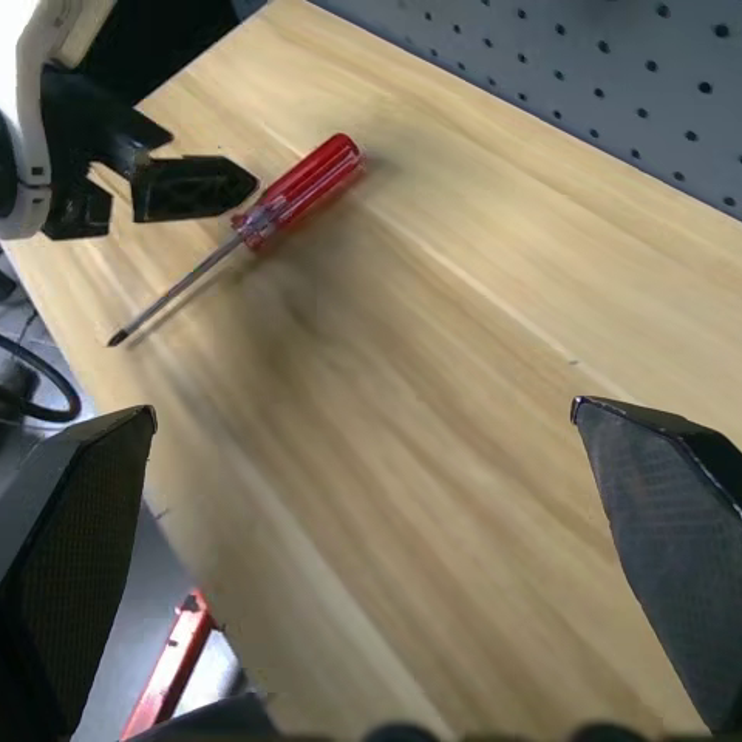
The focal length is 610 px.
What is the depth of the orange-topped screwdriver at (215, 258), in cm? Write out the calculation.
Actual size ≈ 17.9 cm
Edge pixels: (109, 343), (356, 147)
Size in the image = √((356 - 109)² + (343 - 147)²) = 315 px
Distance from the camera = focal length × actual size / size in the image = 610 × 17.9 / 315 = 34.7 cm
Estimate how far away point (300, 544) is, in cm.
26.3
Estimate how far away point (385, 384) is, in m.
0.283
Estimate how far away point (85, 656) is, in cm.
7.4
